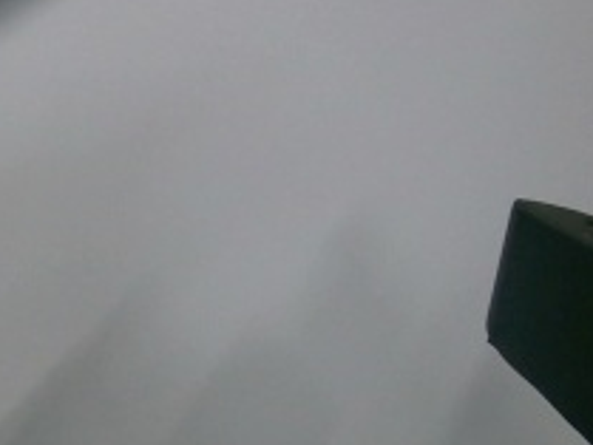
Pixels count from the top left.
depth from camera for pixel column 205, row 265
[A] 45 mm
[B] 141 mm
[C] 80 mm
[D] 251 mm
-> B
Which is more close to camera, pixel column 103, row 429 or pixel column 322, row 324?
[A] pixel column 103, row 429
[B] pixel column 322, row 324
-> A
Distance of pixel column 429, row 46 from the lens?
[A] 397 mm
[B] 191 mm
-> B
